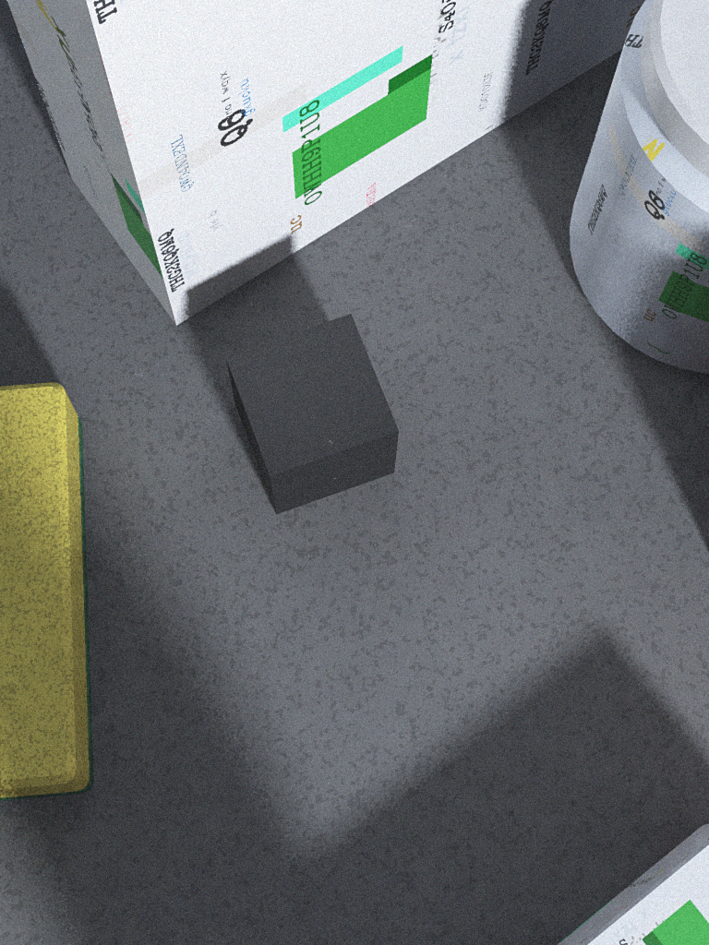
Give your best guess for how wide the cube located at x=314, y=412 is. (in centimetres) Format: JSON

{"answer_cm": 3.9}

